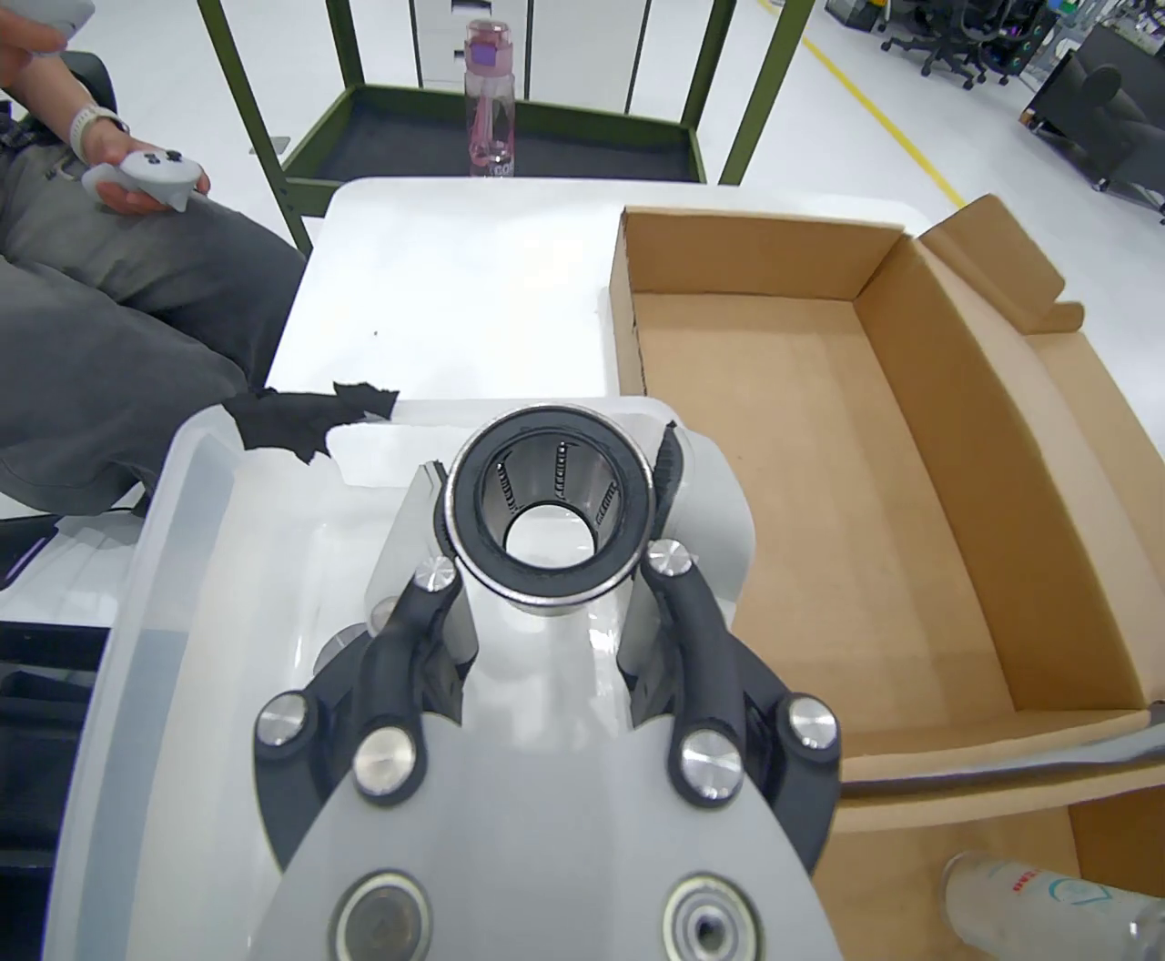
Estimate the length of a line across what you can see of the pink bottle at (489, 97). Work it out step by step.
Actual size: about 7.2 cm
Edge pixels: (466, 98), (514, 97)
Apparent size = sqrt((514 - 466)^2 + (98 - 97)^2) = 48 px
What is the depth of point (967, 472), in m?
0.255
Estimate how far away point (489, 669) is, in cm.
21.9
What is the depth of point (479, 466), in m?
0.107
